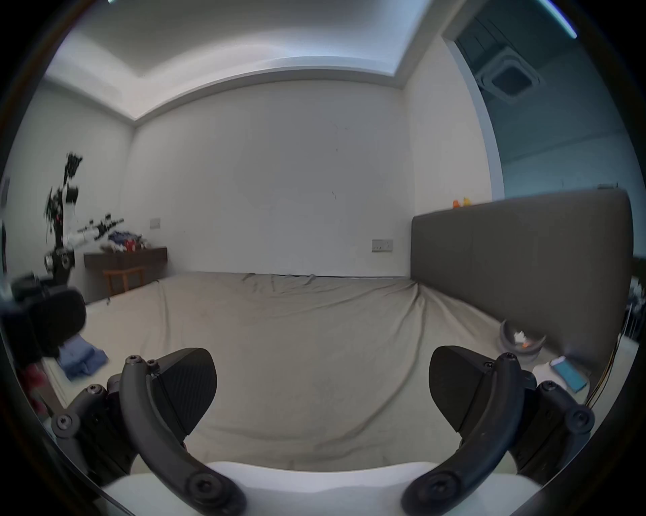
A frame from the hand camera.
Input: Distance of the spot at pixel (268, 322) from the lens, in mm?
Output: 658
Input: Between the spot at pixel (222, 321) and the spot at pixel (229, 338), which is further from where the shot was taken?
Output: spot at pixel (222, 321)
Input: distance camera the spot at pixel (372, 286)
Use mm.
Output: 1168
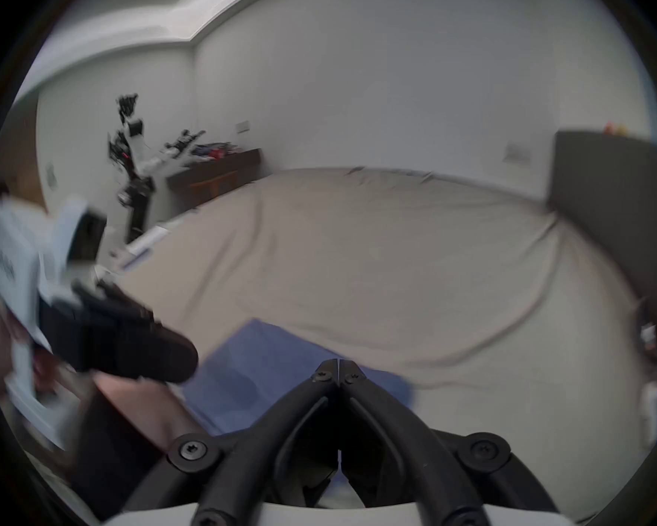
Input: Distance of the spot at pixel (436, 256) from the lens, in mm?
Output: 401
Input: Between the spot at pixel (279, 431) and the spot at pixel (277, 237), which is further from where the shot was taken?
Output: spot at pixel (277, 237)
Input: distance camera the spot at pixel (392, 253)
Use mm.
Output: 423
